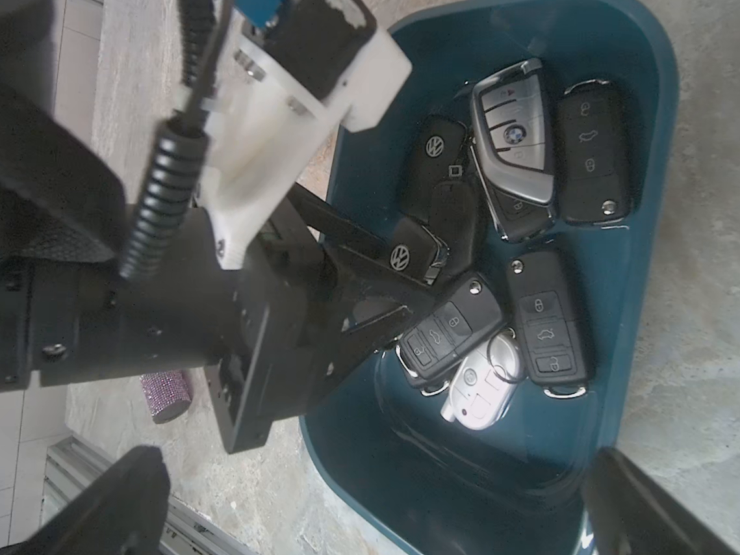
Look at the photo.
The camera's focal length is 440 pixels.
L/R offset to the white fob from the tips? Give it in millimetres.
62 mm to the right
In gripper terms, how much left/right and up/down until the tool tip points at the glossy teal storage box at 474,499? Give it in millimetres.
56 mm to the right, 150 mm down
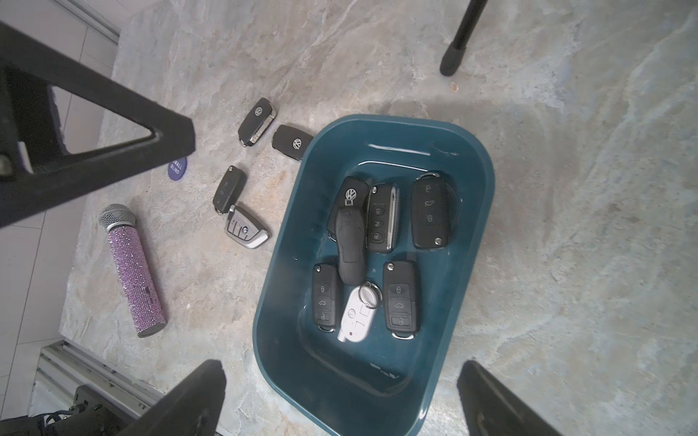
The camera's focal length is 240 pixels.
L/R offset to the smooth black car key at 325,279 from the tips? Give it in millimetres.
16 mm to the left
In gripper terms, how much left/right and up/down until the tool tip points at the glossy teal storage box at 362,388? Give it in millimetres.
23 mm to the right, 155 mm down
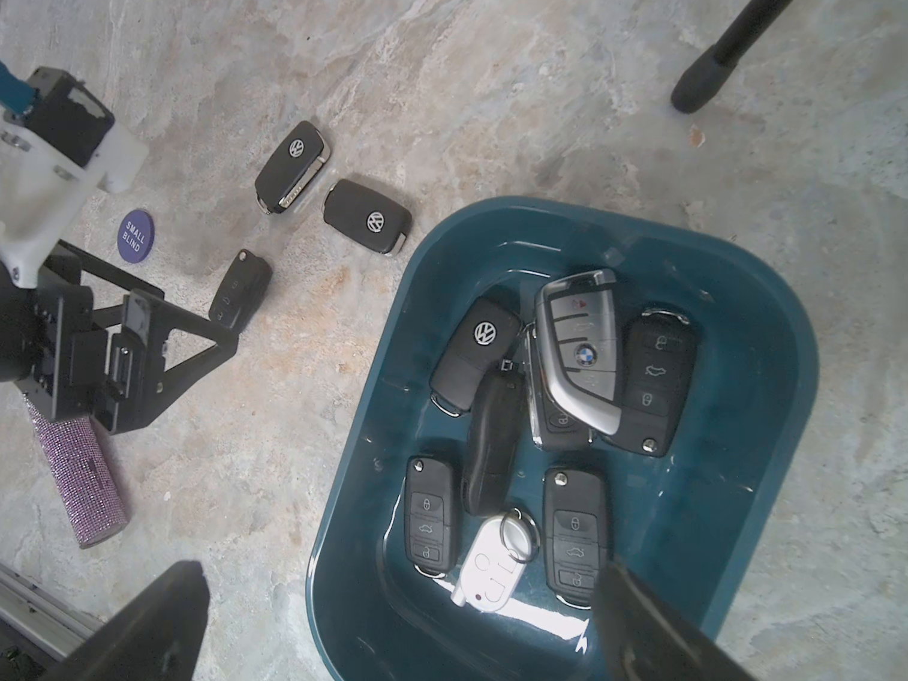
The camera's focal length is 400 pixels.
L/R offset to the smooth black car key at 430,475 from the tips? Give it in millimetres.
20 mm to the right
